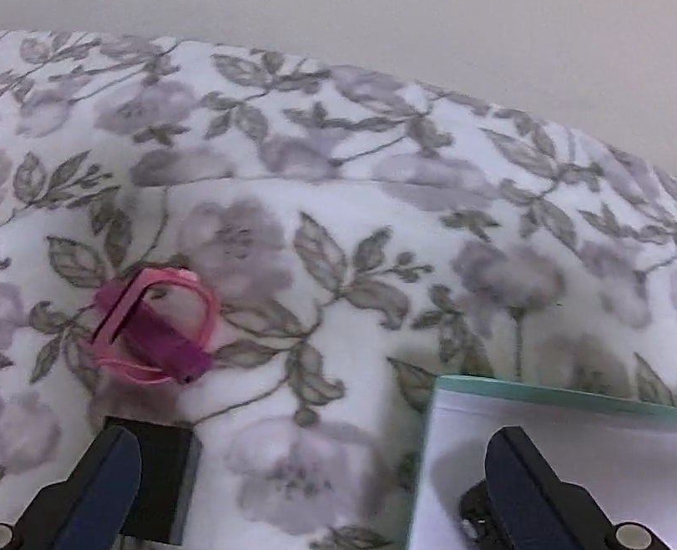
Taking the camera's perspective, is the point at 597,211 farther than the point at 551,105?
No

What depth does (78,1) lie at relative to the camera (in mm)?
392

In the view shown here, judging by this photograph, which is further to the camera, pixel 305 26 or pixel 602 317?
pixel 305 26

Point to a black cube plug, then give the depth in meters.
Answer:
(166, 483), 0.191 meters

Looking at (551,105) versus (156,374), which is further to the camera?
(551,105)

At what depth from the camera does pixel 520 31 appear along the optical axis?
0.331 m

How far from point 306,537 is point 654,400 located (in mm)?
212

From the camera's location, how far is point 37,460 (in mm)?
213

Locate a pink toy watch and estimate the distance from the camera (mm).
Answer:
[158,325], 239 mm

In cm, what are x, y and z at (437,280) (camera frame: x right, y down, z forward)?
(5.5, 0.3, 28.5)

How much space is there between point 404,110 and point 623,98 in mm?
180

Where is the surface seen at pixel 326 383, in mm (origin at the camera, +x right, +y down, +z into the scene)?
(-6, 53, 249)

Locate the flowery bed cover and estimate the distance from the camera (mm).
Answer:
[312,241], 291 mm

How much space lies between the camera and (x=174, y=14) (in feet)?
1.276

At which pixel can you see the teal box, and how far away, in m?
(601, 406), 0.228 m

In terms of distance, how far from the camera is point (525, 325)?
10.79 inches

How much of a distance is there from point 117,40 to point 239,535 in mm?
408

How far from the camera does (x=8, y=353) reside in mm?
241

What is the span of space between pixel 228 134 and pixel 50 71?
19.8 cm

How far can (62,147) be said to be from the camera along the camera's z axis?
322 millimetres

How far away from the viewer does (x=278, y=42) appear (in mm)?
388
